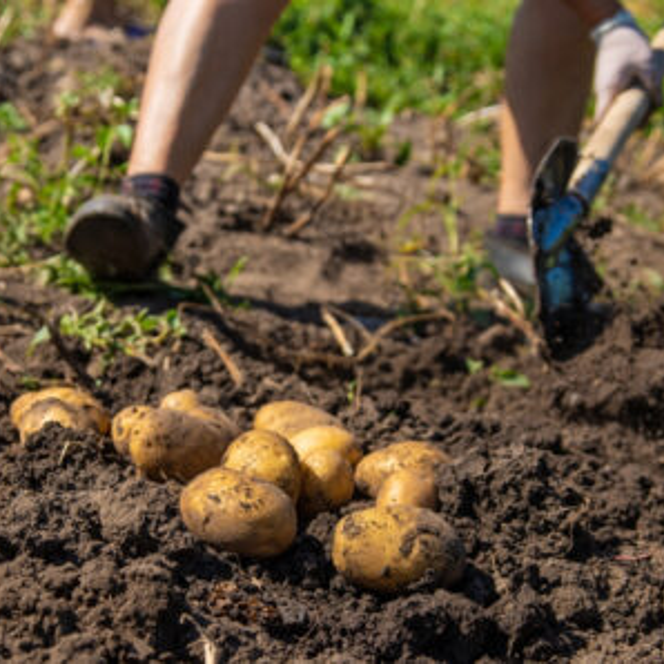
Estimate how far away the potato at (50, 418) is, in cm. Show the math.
Edges: (14, 426), (86, 412)
Physical size ≈ 16.2 cm
Apparent size = √((86 - 14)² + (426 - 412)²) = 73 px
Focal length ≈ 1170 px
Distance from the camera = focal length · physical size / apparent size = 1170 · 16.2 / 73 = 259.6 cm
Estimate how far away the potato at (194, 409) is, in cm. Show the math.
Edges: (161, 398), (239, 429)
Physical size ≈ 19.6 cm
Apparent size = √((239 - 161)² + (429 - 398)²) = 84 px
Distance from the camera = focal length · physical size / apparent size = 1170 · 19.6 / 84 = 273.0 cm
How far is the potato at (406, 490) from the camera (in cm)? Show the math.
Edges: (377, 490), (437, 494)
Physical size ≈ 12.8 cm
Apparent size = √((437 - 377)² + (494 - 490)²) = 60 px
Distance from the camera = focal length · physical size / apparent size = 1170 · 12.8 / 60 = 249.6 cm
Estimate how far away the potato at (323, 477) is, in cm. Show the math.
Edges: (327, 447), (327, 512)
Physical size ≈ 13.8 cm
Apparent size = 512 - 447 = 65 px
Distance from the camera = focal length · physical size / apparent size = 1170 · 13.8 / 65 = 248.4 cm
